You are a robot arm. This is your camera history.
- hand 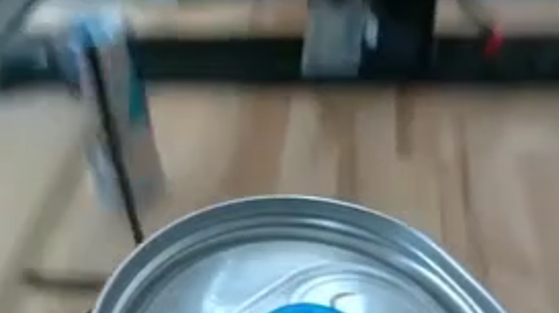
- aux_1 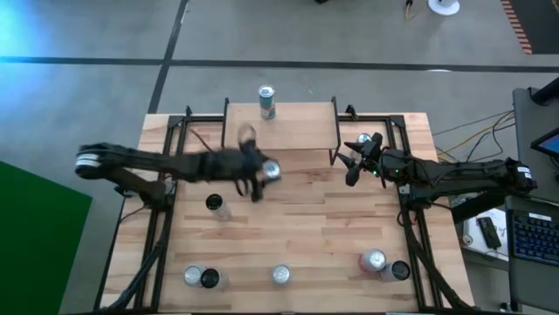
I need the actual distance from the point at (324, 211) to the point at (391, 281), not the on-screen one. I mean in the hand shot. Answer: 0.013 meters.
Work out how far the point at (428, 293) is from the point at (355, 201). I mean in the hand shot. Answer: 0.405 meters.
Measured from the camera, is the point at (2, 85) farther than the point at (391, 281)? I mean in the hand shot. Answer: Yep.
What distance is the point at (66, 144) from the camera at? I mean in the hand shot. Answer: 0.311 meters.
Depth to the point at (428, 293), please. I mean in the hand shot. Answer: 0.084 meters.
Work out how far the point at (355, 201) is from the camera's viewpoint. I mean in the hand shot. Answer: 0.487 meters.
